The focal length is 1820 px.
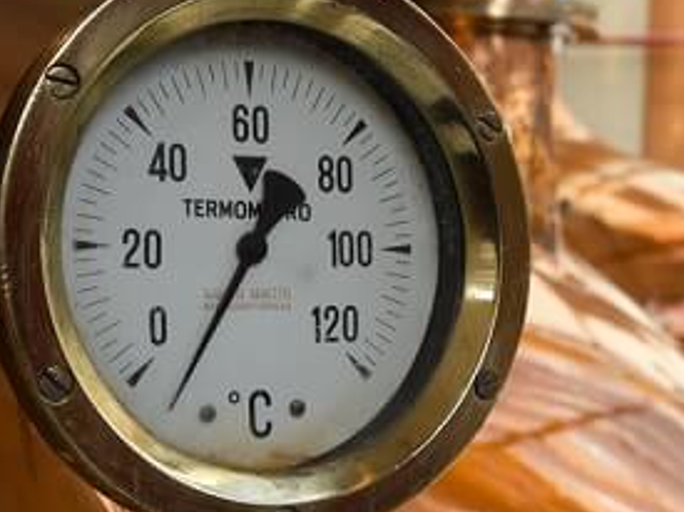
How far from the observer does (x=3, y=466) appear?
43 cm

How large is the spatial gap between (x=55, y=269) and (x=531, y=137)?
688mm

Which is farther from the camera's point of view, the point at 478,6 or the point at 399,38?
the point at 478,6

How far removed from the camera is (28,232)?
15.4 inches

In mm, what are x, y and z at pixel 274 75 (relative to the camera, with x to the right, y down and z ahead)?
(-16, -43, 434)

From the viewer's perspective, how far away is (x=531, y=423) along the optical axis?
2.80 feet

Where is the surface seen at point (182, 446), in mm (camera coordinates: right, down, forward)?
(-36, 43, 419)

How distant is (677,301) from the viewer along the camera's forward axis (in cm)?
273

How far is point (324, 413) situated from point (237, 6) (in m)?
0.10

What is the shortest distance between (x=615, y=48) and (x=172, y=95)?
5745 mm

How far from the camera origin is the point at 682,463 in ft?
3.09

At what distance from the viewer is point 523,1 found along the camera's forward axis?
98 cm

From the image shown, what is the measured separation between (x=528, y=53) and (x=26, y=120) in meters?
0.66

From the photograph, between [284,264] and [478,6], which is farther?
[478,6]

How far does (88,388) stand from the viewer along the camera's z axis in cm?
40

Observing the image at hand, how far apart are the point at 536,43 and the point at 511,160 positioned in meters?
0.58

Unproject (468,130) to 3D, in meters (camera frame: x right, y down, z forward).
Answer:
(0.03, -0.03, 0.45)

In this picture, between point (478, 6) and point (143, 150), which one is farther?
point (478, 6)

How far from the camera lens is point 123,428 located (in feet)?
1.33

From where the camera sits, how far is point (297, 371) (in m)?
0.44

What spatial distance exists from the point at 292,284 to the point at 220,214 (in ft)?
0.08
